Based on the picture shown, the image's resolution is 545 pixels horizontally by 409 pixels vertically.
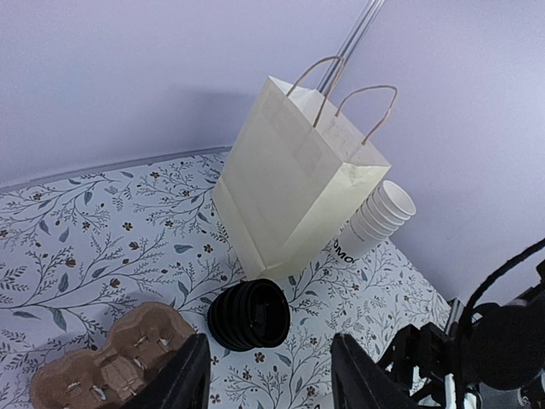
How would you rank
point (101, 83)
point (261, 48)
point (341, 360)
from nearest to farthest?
point (341, 360), point (101, 83), point (261, 48)

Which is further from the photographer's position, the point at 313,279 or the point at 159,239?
the point at 313,279

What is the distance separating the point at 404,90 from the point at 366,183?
0.503 metres

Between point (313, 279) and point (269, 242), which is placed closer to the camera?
point (269, 242)

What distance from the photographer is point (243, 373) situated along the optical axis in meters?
0.351

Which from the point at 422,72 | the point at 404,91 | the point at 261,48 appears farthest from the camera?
the point at 404,91

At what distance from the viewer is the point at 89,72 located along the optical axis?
14.48 inches

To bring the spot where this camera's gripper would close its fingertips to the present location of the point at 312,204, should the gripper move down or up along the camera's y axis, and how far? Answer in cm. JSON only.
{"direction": "up", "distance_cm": 4.7}

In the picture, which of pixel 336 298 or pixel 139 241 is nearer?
pixel 139 241

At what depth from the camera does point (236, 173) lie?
493mm

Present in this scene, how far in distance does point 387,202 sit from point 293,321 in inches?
10.43

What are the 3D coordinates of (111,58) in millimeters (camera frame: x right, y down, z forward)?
(-252, -226, 378)

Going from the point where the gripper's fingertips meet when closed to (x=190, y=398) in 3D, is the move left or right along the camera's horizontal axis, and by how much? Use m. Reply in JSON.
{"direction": "left", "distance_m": 0.024}

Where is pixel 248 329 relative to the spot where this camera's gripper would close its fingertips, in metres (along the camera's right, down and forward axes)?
(-0.025, 0.096, 0.216)

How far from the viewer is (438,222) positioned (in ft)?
2.371

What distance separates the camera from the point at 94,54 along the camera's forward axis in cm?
35.0

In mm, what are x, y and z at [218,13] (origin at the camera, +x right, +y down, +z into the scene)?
(-93, -338, 445)

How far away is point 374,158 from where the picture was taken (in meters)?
0.393

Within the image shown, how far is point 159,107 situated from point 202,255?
11.67 inches

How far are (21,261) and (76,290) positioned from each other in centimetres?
9.8

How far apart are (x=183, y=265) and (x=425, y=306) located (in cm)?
58.6

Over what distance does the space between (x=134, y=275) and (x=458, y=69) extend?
84.4cm

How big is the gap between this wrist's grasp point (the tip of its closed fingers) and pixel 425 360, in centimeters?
20.6

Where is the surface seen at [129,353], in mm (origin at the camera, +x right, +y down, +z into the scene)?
(-174, 190, 298)

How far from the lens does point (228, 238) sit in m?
0.522

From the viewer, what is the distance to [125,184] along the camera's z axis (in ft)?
1.628

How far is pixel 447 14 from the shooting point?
561 millimetres
